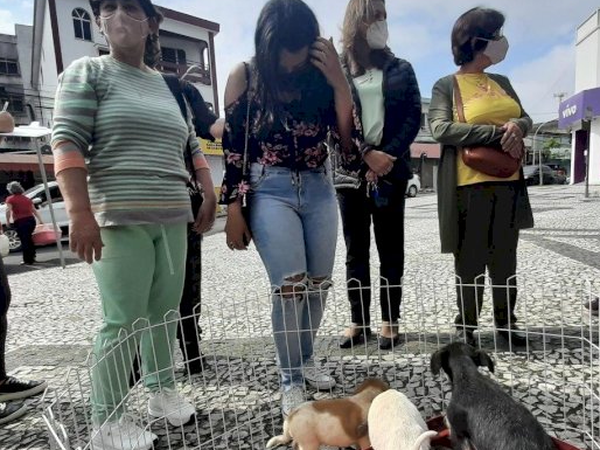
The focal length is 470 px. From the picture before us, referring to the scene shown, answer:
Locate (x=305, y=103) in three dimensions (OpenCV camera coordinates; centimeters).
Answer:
(2, -46, 179)

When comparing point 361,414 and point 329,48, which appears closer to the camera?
point 361,414

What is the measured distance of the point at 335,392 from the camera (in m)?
1.95

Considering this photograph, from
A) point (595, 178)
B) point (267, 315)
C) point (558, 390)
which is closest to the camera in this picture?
point (558, 390)

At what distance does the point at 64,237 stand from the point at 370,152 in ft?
30.7

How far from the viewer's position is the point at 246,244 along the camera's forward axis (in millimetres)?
1876

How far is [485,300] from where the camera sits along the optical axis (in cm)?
289

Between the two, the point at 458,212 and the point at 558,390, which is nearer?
the point at 558,390

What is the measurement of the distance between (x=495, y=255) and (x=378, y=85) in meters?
1.02

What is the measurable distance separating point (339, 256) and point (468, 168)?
3718 millimetres

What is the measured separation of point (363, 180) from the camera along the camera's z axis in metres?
2.35

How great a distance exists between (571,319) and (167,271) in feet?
7.60

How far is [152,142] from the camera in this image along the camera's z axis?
1650 mm

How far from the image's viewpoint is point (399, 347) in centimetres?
233

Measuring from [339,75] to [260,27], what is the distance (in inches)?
12.8

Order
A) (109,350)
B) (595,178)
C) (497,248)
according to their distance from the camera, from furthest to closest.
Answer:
(595,178) → (497,248) → (109,350)

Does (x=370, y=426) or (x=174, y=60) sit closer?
(x=370, y=426)

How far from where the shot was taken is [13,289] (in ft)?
17.4

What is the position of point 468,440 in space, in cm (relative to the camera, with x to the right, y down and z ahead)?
(44, 57, 119)

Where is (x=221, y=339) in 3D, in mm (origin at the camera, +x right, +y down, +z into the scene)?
(-426, 629, 2596)

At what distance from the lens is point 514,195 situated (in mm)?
2215

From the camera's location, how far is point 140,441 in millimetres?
1475

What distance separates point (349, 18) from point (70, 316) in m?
3.05
